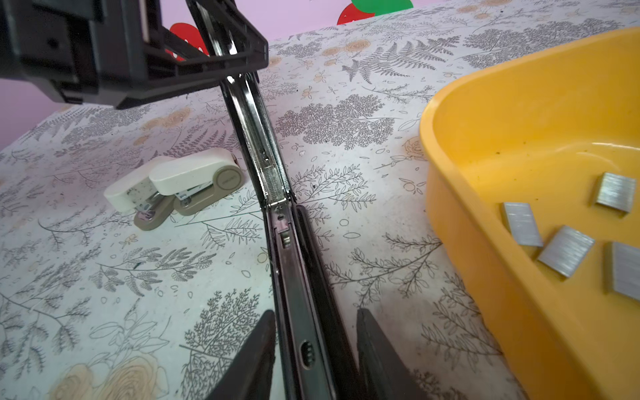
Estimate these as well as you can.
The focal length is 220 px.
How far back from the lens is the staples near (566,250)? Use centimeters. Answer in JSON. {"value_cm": 11.3}
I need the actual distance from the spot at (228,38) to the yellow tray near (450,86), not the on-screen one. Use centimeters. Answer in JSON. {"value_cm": 13.0}
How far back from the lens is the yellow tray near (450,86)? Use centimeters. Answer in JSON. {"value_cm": 11.8}
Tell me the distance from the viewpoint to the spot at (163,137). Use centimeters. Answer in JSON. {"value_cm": 29.9}
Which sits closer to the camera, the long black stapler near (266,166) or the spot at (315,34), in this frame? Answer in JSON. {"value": "long black stapler near (266,166)"}
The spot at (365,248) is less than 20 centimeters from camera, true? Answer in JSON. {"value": true}
